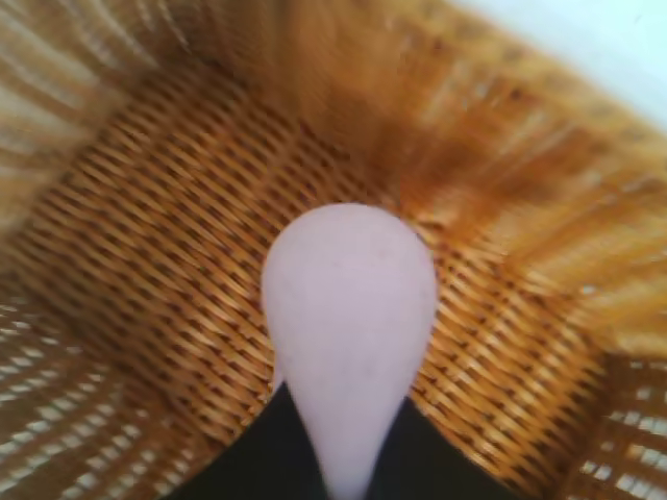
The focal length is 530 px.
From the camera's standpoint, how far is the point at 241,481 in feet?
0.219

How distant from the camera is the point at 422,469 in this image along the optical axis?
0.234ft

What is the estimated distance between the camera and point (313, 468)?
71mm

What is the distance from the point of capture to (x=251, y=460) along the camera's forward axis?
0.236 feet
